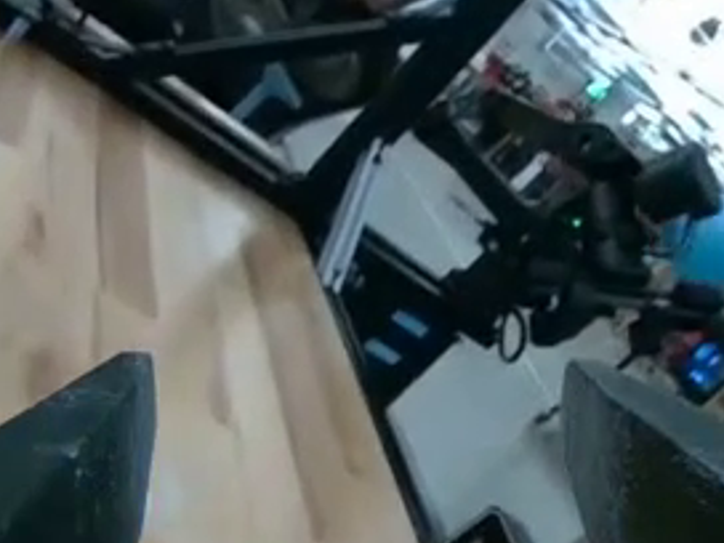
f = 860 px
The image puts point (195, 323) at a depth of 20.5 inches.
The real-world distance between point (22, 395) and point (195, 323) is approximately 6.8 inches.
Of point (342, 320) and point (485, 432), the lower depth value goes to point (342, 320).
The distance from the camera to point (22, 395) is 14.0 inches.
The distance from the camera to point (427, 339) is 38.6 inches.
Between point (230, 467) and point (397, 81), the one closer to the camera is point (230, 467).
